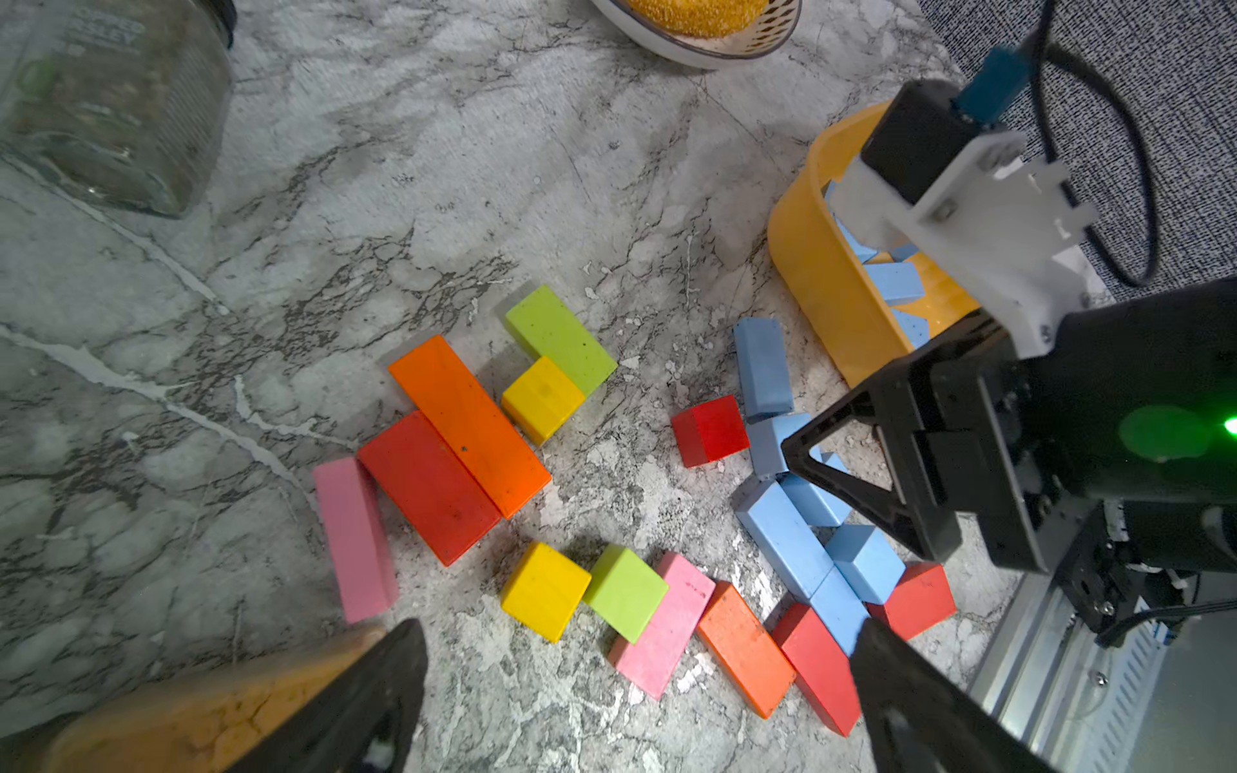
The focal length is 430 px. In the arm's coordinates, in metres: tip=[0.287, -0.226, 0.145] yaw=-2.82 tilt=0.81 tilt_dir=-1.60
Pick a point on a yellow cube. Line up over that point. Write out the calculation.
Yellow cube: at (547, 583)
Where the gripper would land: (550, 583)
Error right in the picture ≈ -0.001 m
Error up in the picture ≈ 0.000 m
Picture right, in the arm's axes = (cos(yaw), sin(yaw)) = (cos(-2.82), sin(-2.82)) = (-0.949, -0.316)
Picture up, in the arm's axes = (-sin(yaw), cos(yaw)) = (0.316, -0.949)
Move = error right × picture right + error up × picture up = -0.001 × (-0.949, -0.316) + 0.000 × (0.316, -0.949) = (0.001, 0.000) m
Target = tip + move = (0.287, -0.226) + (0.001, 0.000) = (0.288, -0.226) m
Distance to move = √(0.001² + 0.000²) = 0.001 m
Lined up to begin with (within 0.02 m)? 0.001 < 0.02, so yes
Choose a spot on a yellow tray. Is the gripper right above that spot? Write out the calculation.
Yellow tray: at (857, 328)
Where the gripper would land: (550, 583)
Error right in the picture ≈ 0.184 m
Error up in the picture ≈ 0.135 m
Picture right, in the arm's axes = (cos(yaw), sin(yaw)) = (cos(-2.82), sin(-2.82)) = (-0.949, -0.316)
Picture up, in the arm's axes = (-sin(yaw), cos(yaw)) = (0.316, -0.949)
Move = error right × picture right + error up × picture up = 0.184 × (-0.949, -0.316) + 0.135 × (0.316, -0.949) = (-0.132, -0.186) m
Target = tip + move = (0.287, -0.226) + (-0.132, -0.186) = (0.155, -0.412) m
Distance to move = √((-0.132)² + (-0.186)²) = 0.228 m
Lined up (within 0.02 m)? 0.228 ≥ 0.02, so no
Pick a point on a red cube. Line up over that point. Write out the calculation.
Red cube: at (710, 430)
Where the gripper would land: (550, 583)
Error right in the picture ≈ 0.082 m
Error up in the picture ≈ 0.068 m
Picture right, in the arm's axes = (cos(yaw), sin(yaw)) = (cos(-2.82), sin(-2.82)) = (-0.949, -0.316)
Picture up, in the arm's axes = (-sin(yaw), cos(yaw)) = (0.316, -0.949)
Move = error right × picture right + error up × picture up = 0.082 × (-0.949, -0.316) + 0.068 × (0.316, -0.949) = (-0.056, -0.090) m
Target = tip + move = (0.287, -0.226) + (-0.056, -0.090) = (0.231, -0.316) m
Distance to move = √((-0.056)² + (-0.090)²) = 0.106 m
Lined up to begin with (within 0.02 m)? 0.106 ≥ 0.02, so no
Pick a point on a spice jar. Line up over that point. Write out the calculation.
Spice jar: at (135, 92)
Where the gripper would land: (550, 583)
Error right in the picture ≈ -0.172 m
Error up in the picture ≈ 0.174 m
Picture right, in the arm's axes = (cos(yaw), sin(yaw)) = (cos(-2.82), sin(-2.82)) = (-0.949, -0.316)
Picture up, in the arm's axes = (-sin(yaw), cos(yaw)) = (0.316, -0.949)
Move = error right × picture right + error up × picture up = -0.172 × (-0.949, -0.316) + 0.174 × (0.316, -0.949) = (0.218, -0.111) m
Target = tip + move = (0.287, -0.226) + (0.218, -0.111) = (0.505, -0.337) m
Distance to move = √(0.218² + (-0.111)²) = 0.245 m
Lined up to begin with (within 0.02 m)? 0.245 ≥ 0.02, so no
